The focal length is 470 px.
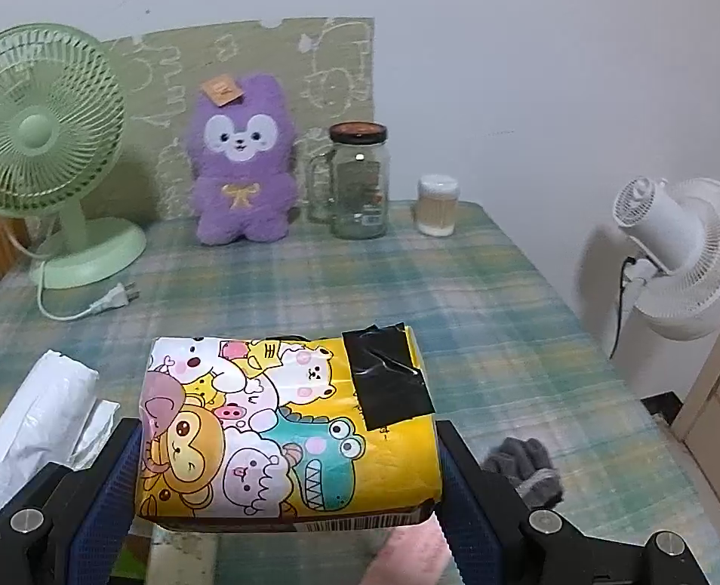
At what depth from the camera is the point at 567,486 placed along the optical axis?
0.958 feet

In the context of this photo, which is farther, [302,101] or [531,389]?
[302,101]

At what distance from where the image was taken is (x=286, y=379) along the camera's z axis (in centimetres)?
11.1

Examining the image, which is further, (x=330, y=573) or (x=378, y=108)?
(x=378, y=108)

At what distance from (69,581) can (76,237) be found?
1.869 ft

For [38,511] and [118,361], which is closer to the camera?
[38,511]

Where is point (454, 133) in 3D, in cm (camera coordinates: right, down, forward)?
(14.7, -23.6, 66.0)

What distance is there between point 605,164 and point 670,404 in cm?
92.4

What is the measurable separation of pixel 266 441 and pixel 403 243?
50.2 centimetres

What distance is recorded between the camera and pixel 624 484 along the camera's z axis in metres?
0.288

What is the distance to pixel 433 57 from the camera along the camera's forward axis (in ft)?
1.947

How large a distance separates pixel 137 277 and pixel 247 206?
159 mm

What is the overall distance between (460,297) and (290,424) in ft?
1.325

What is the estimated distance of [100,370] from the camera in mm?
371

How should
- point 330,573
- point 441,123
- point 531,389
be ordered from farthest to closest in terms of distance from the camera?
point 441,123
point 531,389
point 330,573

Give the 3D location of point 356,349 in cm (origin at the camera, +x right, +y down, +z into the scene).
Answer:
(-0.1, 1.5, 11.8)

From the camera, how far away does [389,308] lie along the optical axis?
46.6 cm

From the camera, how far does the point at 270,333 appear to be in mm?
428

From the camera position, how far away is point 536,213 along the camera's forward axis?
29.94 inches

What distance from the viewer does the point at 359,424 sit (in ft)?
0.338

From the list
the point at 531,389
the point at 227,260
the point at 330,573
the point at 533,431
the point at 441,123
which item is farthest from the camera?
the point at 441,123

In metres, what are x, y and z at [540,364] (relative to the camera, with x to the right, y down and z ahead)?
(0.167, 0.064, 0.400)

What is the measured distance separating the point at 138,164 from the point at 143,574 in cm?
56.4
